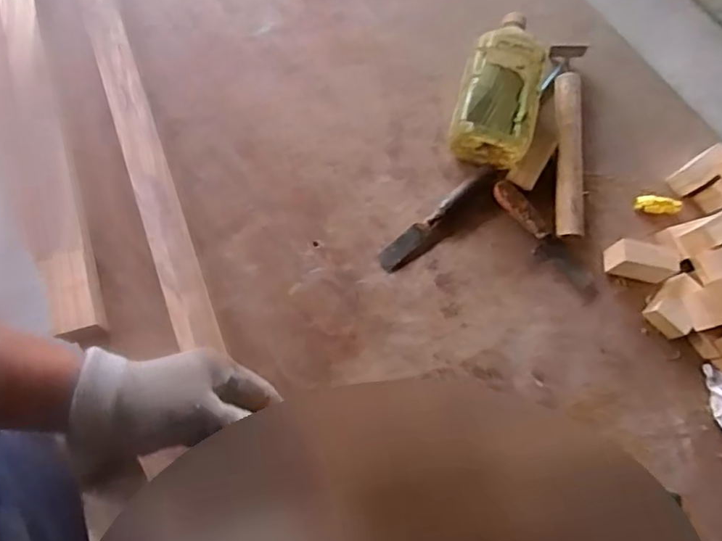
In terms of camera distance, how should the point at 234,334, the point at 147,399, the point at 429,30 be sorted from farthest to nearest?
the point at 429,30 > the point at 234,334 > the point at 147,399

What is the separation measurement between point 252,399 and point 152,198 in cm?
28.5

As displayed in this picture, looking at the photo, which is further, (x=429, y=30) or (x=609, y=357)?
(x=429, y=30)

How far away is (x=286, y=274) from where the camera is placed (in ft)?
2.138

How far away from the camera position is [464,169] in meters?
0.727

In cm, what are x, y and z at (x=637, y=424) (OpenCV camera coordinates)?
(29.2, 16.4, 67.0)

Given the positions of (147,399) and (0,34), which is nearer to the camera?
(147,399)

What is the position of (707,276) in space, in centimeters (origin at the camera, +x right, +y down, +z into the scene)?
(36.7, 0.3, 66.3)

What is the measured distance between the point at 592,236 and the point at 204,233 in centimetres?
46.8

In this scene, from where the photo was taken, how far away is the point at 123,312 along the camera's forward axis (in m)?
0.598

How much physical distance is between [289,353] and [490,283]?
253 mm

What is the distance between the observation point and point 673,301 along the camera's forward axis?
680 millimetres

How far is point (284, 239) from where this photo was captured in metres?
0.664

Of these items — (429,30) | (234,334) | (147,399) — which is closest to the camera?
(147,399)

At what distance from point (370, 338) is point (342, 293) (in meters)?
0.060

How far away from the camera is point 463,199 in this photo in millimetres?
706

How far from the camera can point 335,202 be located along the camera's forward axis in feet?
2.263

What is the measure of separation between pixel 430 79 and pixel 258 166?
0.258 meters

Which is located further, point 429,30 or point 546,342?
point 429,30

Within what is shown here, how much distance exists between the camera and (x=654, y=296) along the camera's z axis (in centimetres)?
71.2

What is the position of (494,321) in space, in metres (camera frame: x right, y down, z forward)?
(0.147, 0.056, 0.680)

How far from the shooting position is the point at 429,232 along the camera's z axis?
0.691 metres

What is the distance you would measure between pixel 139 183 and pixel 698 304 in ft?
2.062
